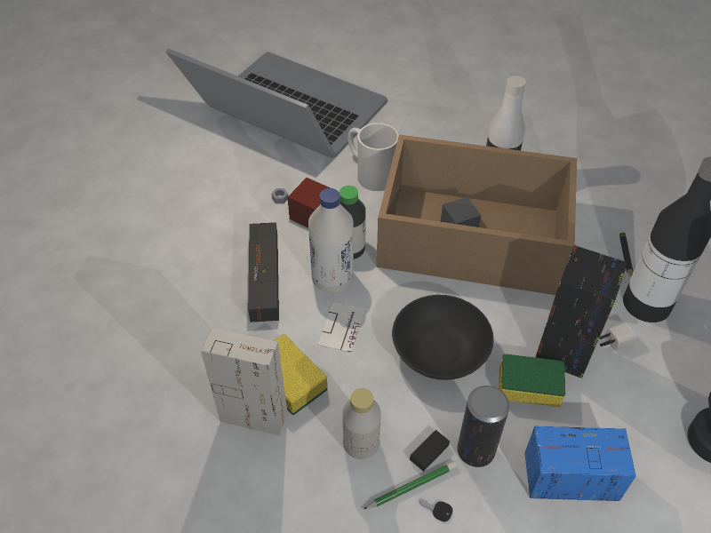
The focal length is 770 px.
Input: Which has the lower depth value, the surface at (624, 286) or the box at pixel (579, 463)?
a. the surface at (624, 286) b. the box at pixel (579, 463)
Output: b.
Input: In this picture, how far from the camera is the surface at (456, 168)?
a. 1.34m b. 2.20m
Output: a.
Input: Figure out whether the bottle at pixel (361, 425) or the cube at pixel (460, 213) is nearer the camera.
a. the cube b. the bottle
Output: b.
Input: Tell me how far into the scene the block at pixel (429, 450) sits, measured from the camera.
a. 0.55m b. 1.06m
Output: b.
Input: Which is farther away in this picture, the surface at (131, 505) or the surface at (189, 199)?
a. the surface at (131, 505) b. the surface at (189, 199)
Output: b.
